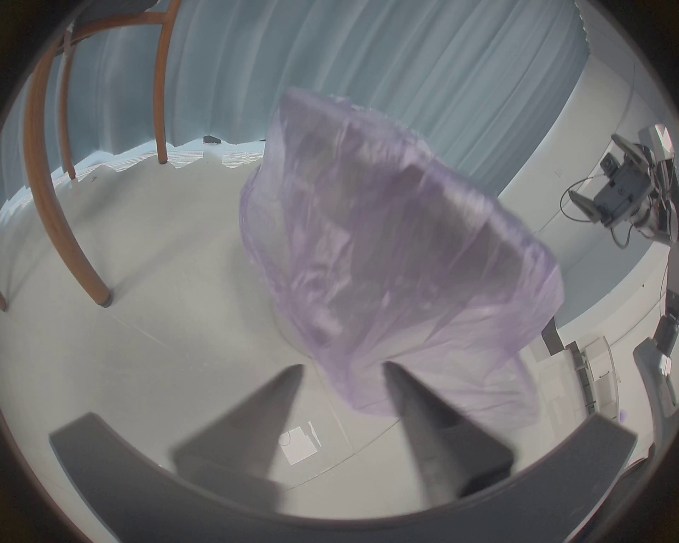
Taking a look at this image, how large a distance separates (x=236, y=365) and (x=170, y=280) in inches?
6.59

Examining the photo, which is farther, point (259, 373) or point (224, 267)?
point (224, 267)

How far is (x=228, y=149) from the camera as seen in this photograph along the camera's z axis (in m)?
0.485

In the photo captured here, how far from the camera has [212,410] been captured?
0.508 feet

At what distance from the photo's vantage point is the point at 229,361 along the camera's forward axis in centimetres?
19.8

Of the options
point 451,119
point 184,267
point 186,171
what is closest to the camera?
point 184,267

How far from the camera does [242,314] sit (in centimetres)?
24.0

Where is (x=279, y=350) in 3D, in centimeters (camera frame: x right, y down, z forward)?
(-8.1, 10.6, 23.2)

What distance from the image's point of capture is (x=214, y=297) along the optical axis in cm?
23.7

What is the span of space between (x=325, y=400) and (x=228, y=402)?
0.401 feet

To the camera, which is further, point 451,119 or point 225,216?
point 451,119

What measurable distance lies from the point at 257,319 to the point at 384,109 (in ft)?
2.866

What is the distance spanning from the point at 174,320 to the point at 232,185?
1.191 feet

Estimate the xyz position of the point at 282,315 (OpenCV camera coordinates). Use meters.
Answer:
(-0.085, 0.064, 0.263)

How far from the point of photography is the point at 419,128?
67.9 centimetres

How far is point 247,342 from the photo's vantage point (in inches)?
8.69

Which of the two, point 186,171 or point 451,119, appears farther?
point 451,119

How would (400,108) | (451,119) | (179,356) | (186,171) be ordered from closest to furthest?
(179,356), (186,171), (400,108), (451,119)

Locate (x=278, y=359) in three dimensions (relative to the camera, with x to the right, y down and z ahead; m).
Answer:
(-0.081, 0.116, 0.225)

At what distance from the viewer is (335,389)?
22.8 centimetres

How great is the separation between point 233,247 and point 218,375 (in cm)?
21.3

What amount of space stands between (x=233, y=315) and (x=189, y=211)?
258 millimetres

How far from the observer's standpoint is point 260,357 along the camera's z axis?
0.712 feet
